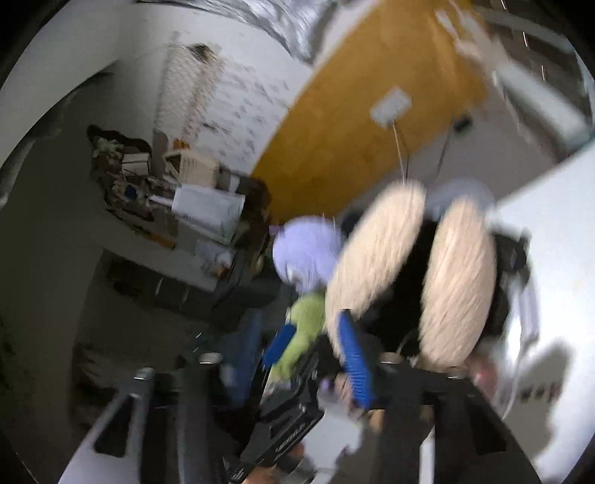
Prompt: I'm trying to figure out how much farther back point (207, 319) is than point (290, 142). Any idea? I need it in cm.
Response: roughly 121.6 cm

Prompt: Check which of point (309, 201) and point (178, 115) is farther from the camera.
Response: point (309, 201)

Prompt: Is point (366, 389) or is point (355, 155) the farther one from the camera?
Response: point (355, 155)

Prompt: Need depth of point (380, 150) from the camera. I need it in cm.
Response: roughly 88.9 cm

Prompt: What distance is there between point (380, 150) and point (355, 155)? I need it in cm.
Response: roughly 11.6 cm

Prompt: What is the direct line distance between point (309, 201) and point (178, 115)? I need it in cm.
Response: roughly 84.5 cm

